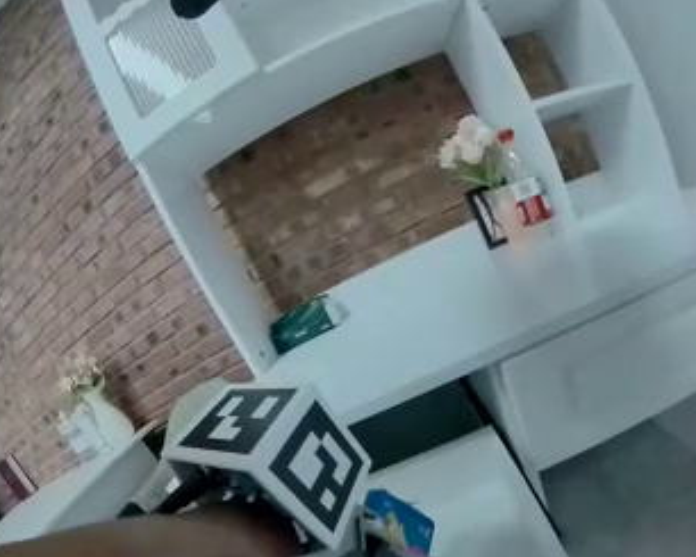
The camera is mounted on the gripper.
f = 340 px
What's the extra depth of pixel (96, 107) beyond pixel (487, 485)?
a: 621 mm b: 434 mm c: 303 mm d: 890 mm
a
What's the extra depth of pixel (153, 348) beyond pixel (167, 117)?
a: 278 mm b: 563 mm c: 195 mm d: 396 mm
d
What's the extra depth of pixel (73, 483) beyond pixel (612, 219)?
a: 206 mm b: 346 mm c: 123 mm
a
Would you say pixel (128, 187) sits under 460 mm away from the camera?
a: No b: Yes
a
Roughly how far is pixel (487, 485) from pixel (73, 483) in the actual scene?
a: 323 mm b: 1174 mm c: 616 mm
b
